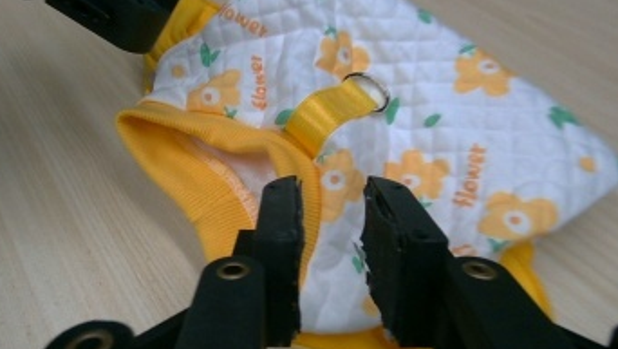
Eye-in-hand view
Tell me the distance from the viewpoint to the surface at [235, 62].
Answer: Estimated at 19.7 cm.
Between the cloth at [420, 111] and the surface at [467, 56], what's the distance?
Answer: Around 3.5 cm.
From the surface at [528, 248], how far is the surface at [187, 163]?
Answer: Roughly 15.2 cm in a straight line.
